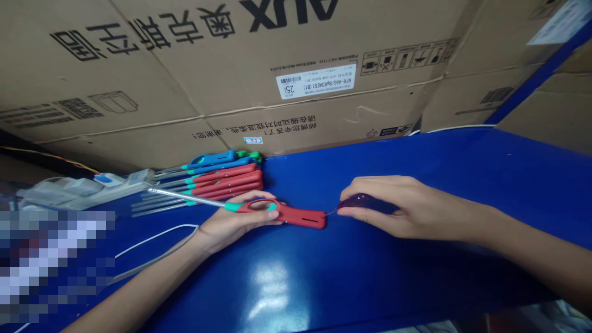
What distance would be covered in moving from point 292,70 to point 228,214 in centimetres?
32.2

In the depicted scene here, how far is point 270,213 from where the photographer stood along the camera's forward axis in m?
0.21

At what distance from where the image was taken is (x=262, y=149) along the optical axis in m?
0.41

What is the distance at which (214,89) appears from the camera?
0.27 meters

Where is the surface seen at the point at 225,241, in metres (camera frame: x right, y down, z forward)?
(-0.107, 0.141, 0.211)

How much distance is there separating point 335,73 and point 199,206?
0.43 meters

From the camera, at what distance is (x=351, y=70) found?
26.6 centimetres

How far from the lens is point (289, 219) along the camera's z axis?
0.23 m

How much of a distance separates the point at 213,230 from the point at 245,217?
0.04m

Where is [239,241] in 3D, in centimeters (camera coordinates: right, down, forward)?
(-9.4, 15.4, 22.9)

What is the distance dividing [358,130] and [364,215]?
324 millimetres

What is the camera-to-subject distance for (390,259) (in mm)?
225

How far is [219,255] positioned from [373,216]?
0.766 ft

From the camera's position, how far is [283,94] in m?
0.29

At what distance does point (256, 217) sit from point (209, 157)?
24.5 centimetres

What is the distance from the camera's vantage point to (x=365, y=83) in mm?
290

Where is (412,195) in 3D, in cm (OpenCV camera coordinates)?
(8.9, 3.0, 11.9)

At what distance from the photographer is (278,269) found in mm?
217
